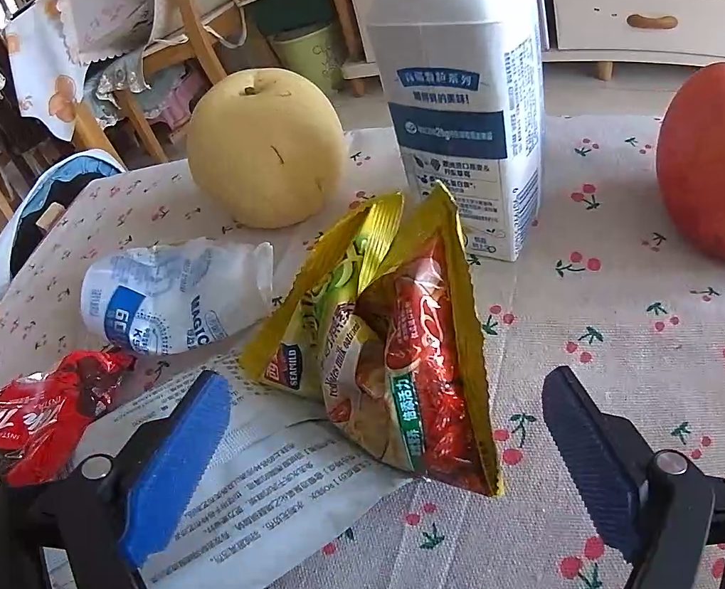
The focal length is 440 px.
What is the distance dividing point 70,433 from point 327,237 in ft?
0.38

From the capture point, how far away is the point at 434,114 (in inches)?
5.08

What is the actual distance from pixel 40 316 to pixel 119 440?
0.20 m

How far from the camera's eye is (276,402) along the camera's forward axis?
5.43 inches

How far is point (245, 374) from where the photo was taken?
0.15m

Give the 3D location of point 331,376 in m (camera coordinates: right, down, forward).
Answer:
(-0.009, 0.023, 0.120)

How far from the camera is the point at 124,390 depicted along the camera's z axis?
0.609ft

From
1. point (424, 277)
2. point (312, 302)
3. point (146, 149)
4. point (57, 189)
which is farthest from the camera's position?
point (146, 149)

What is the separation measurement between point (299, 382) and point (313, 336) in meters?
0.02

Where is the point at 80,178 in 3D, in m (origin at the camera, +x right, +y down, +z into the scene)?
(-0.353, -0.134, 0.448)

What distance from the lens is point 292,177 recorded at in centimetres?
19.0

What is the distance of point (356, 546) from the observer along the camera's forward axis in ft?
0.39

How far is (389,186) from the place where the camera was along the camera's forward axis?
0.723ft

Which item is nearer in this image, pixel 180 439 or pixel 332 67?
pixel 180 439

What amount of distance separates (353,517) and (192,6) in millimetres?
1286

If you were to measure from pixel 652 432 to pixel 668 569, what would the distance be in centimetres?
8.1

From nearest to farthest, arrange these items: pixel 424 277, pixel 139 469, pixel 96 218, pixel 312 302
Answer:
pixel 139 469
pixel 424 277
pixel 312 302
pixel 96 218

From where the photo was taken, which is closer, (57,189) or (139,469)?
(139,469)

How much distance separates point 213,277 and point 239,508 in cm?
10.1

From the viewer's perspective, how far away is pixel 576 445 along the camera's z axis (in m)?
0.08

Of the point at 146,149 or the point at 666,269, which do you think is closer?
the point at 666,269

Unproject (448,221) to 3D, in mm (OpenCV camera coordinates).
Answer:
(21, -18, 107)

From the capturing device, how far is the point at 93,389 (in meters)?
0.15
